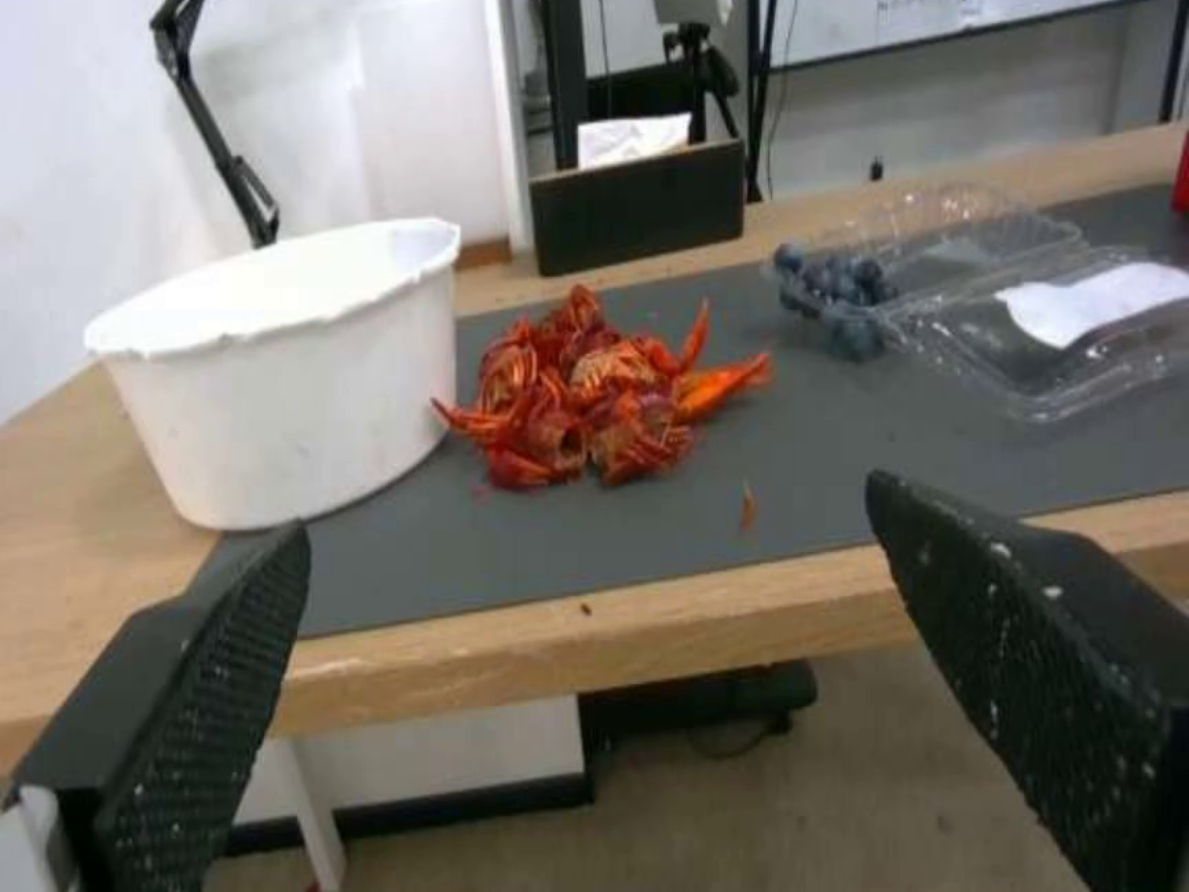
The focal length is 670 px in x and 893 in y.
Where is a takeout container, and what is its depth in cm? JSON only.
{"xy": [278, 372], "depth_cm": 33.8}
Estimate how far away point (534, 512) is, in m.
0.350
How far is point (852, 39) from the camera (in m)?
2.431
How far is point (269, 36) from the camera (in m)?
0.799
